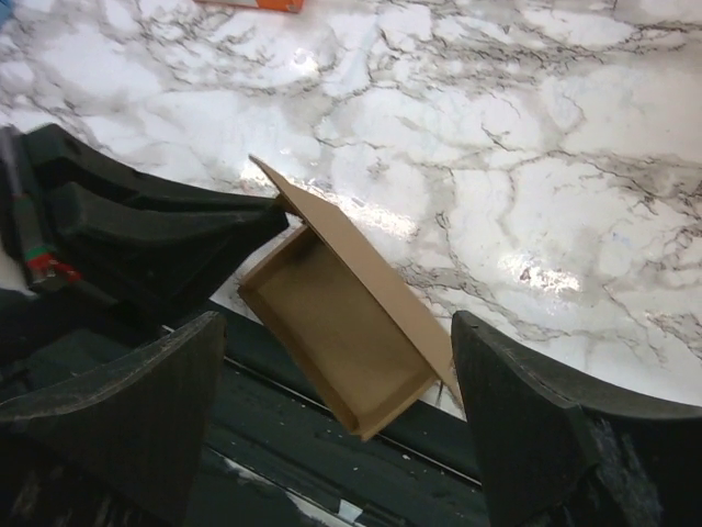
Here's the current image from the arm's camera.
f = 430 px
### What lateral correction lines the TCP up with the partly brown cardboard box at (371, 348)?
1.9 centimeters to the right

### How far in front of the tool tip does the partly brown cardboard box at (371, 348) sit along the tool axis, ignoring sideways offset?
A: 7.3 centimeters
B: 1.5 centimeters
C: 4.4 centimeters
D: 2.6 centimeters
A

